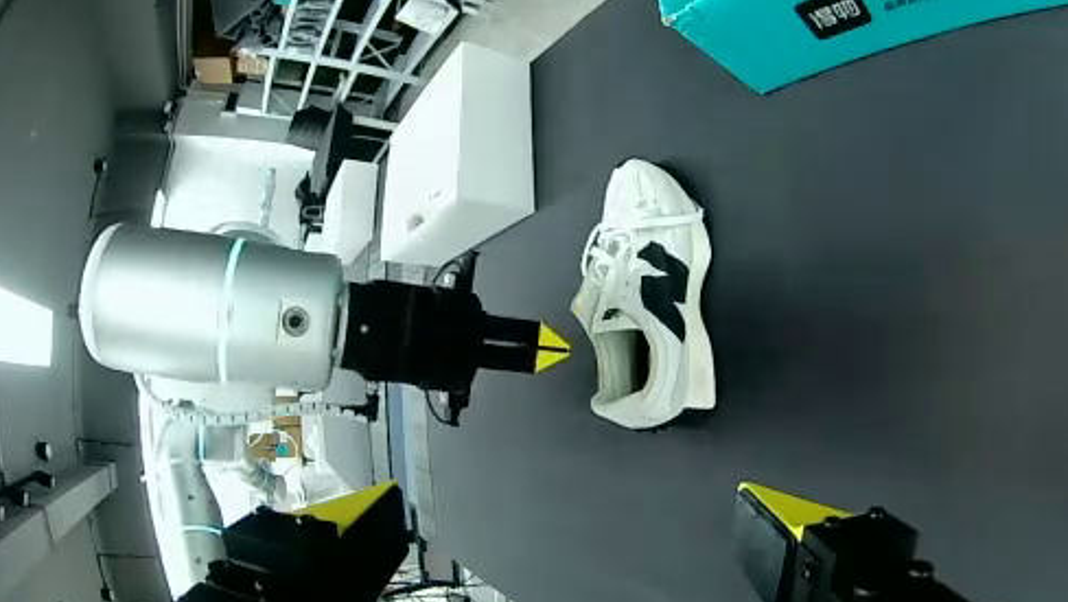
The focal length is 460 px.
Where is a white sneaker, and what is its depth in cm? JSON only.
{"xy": [653, 322], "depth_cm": 41.7}
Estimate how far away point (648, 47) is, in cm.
52.7
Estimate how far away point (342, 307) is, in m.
0.270
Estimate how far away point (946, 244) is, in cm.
27.2
